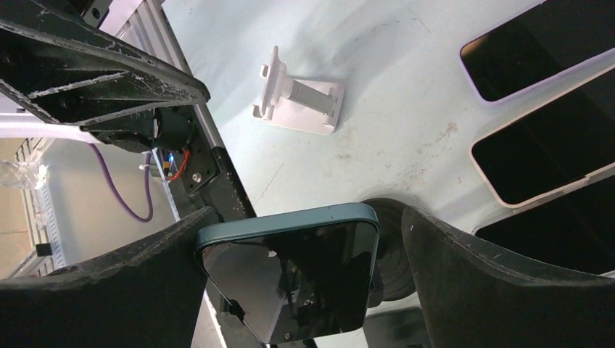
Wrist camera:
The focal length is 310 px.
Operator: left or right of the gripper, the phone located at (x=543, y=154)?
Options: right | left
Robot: right
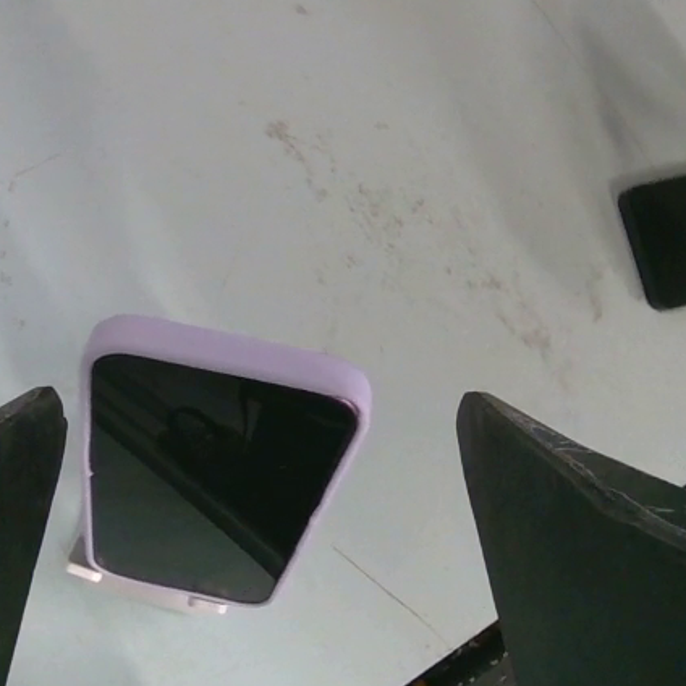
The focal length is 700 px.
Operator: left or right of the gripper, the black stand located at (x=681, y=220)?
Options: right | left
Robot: right
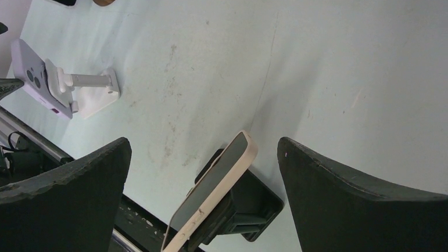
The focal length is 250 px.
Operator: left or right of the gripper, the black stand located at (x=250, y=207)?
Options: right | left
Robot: right
